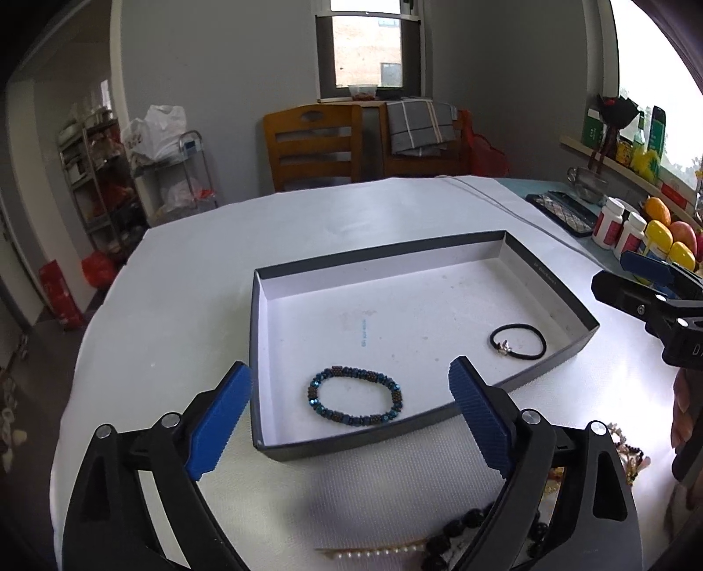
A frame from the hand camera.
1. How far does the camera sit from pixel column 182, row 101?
76.7 centimetres
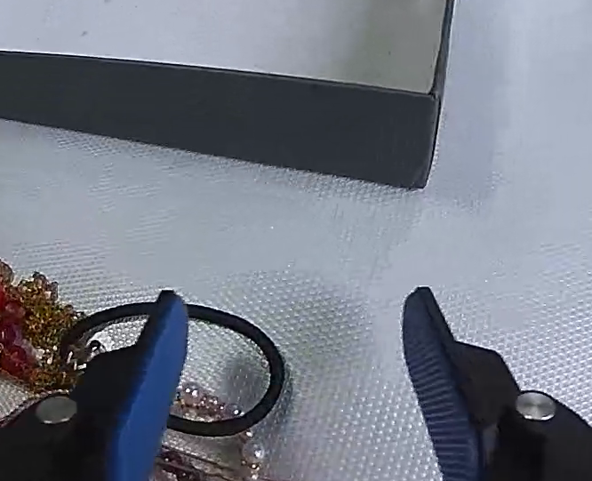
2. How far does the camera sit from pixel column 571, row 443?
6.9 centimetres
